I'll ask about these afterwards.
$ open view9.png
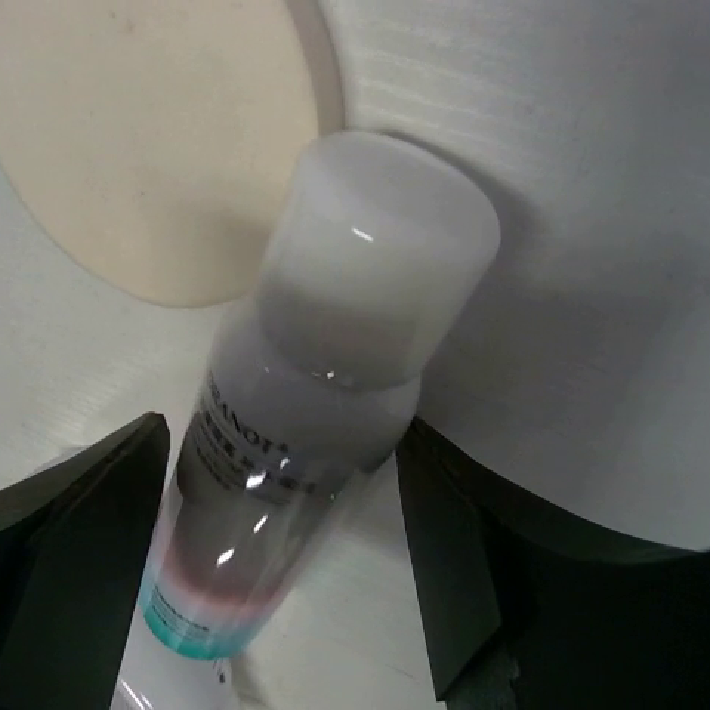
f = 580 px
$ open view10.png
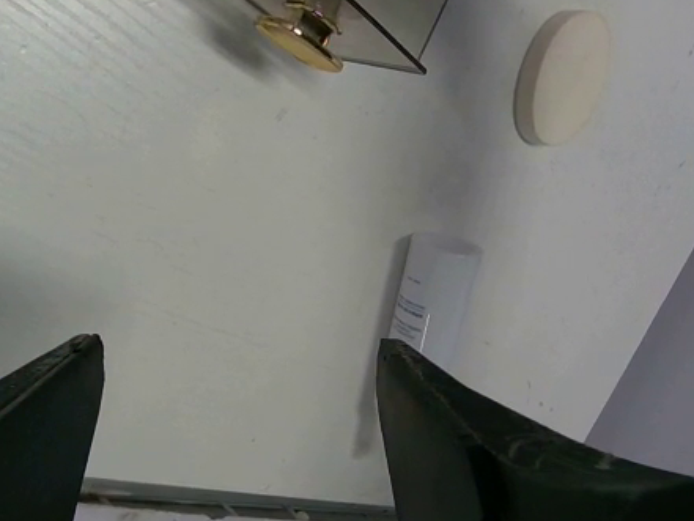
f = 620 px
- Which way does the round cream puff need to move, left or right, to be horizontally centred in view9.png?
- Right
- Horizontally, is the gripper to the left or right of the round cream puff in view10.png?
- Left
